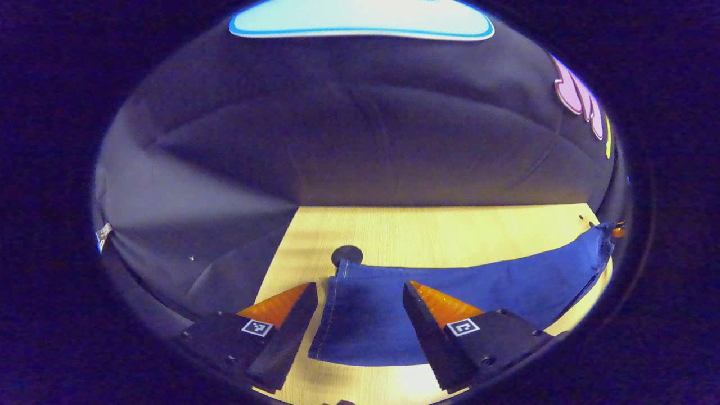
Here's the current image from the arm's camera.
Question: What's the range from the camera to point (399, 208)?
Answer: 382 mm.

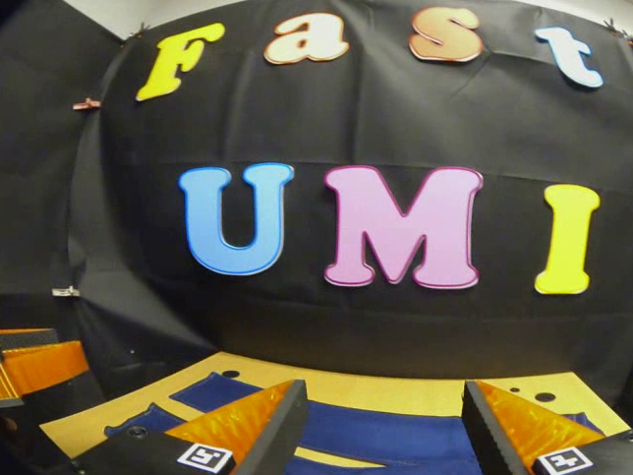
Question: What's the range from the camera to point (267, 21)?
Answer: 817 mm.

